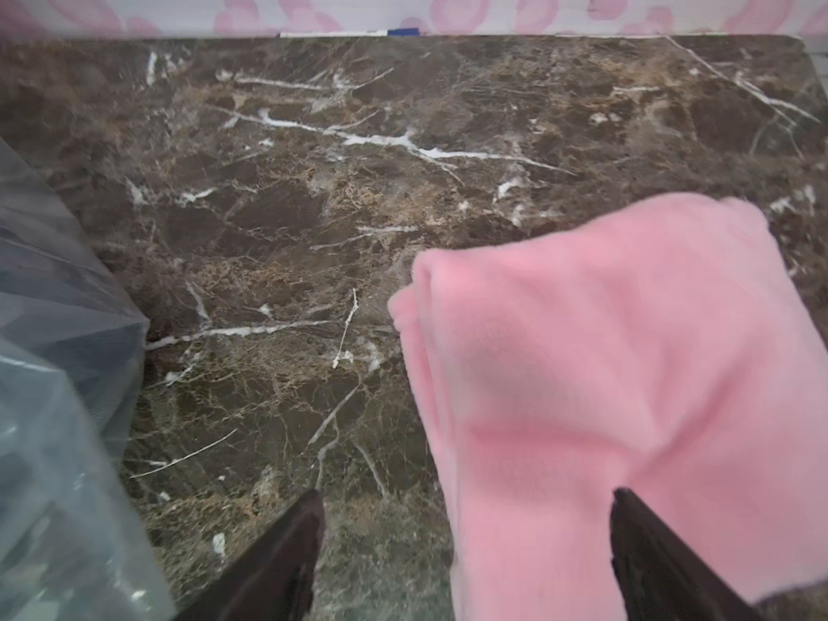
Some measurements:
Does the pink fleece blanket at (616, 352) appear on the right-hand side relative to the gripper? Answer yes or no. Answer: yes
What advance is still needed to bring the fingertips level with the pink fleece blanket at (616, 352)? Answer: About 90 millimeters, forward only.
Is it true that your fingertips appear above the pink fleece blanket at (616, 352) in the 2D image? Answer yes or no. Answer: No.
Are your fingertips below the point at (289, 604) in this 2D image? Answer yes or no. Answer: No.
